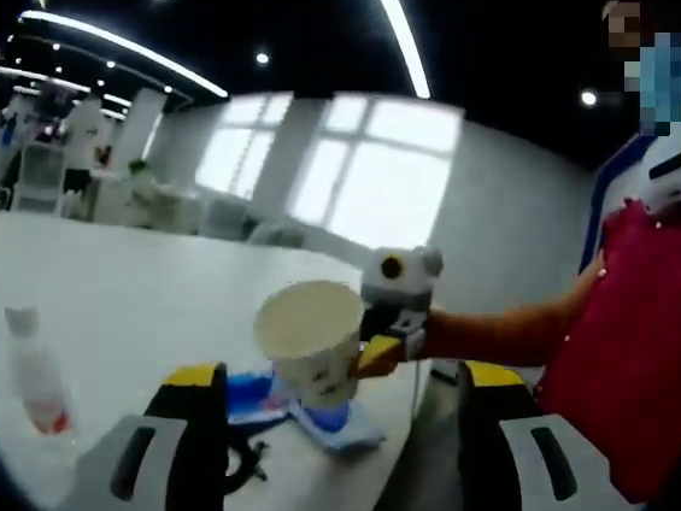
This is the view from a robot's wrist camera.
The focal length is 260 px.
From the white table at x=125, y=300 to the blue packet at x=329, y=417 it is 0.46 m.
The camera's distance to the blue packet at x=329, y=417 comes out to 0.33 m.
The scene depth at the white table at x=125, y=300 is 0.39 m.
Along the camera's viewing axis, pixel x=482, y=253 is 2.19 m out.
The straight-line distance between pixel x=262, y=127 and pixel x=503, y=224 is 3.42 m.
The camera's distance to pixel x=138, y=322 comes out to 0.36 m.
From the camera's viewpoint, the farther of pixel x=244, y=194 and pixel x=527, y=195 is pixel x=244, y=194.
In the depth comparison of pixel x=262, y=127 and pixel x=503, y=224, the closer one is pixel x=503, y=224.
